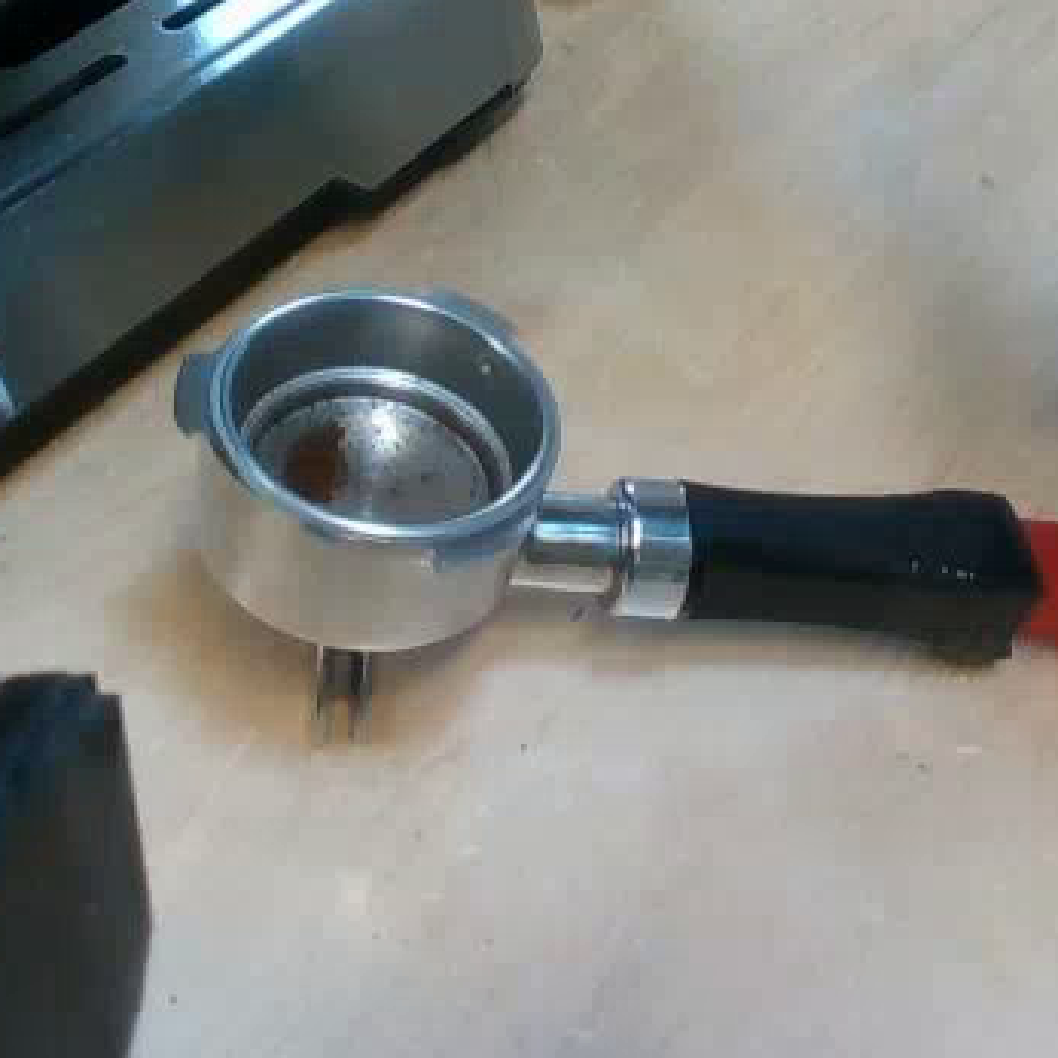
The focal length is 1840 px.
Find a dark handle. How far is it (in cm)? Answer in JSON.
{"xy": [934, 571], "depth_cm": 34.4}
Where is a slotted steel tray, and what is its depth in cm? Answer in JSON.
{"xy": [19, 56], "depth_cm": 39.3}
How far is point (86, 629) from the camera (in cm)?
34.9
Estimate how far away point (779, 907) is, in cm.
32.4
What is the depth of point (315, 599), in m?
0.30
